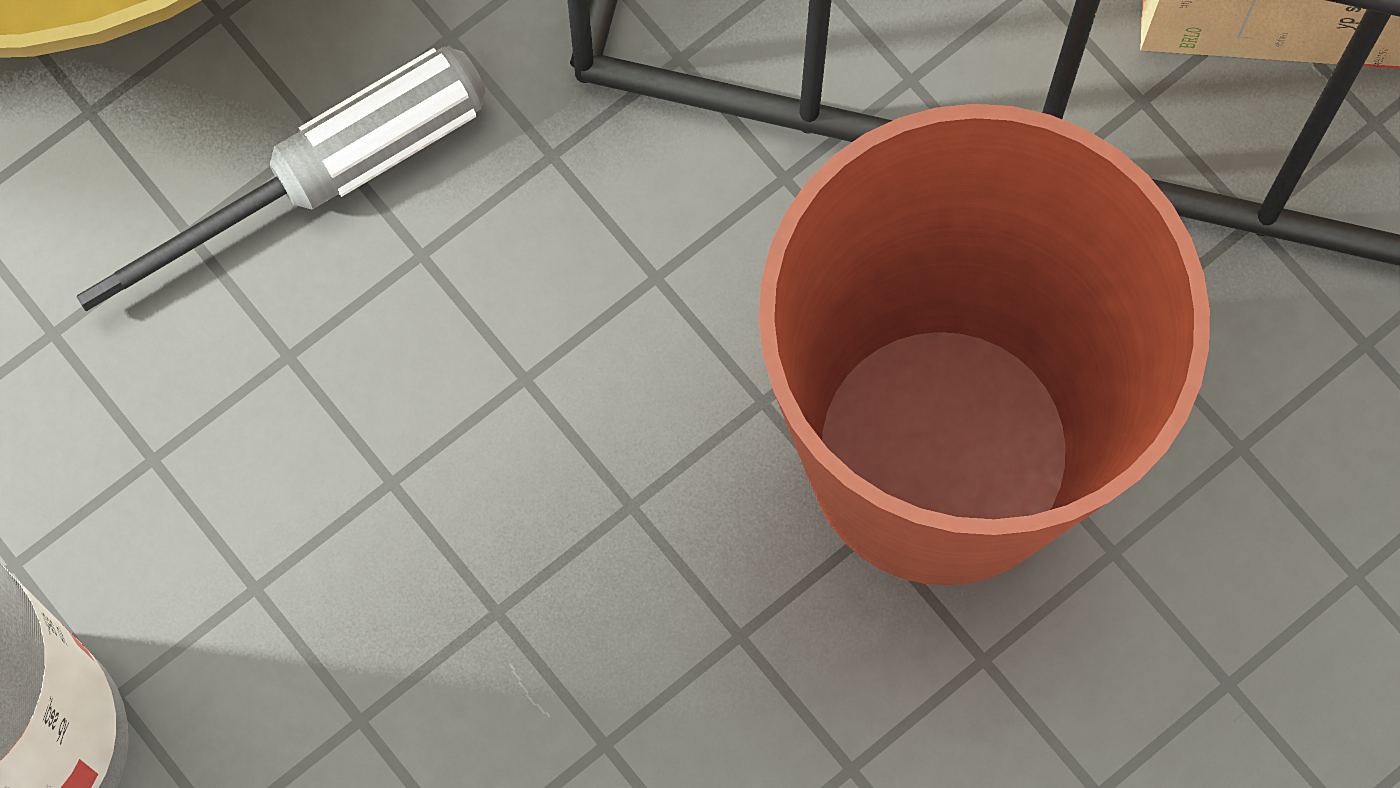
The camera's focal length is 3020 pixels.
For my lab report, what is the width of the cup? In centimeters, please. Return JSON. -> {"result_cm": 8.7}
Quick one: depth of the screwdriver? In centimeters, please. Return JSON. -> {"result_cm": 67.8}
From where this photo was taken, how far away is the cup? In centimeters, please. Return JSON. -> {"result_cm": 67.8}
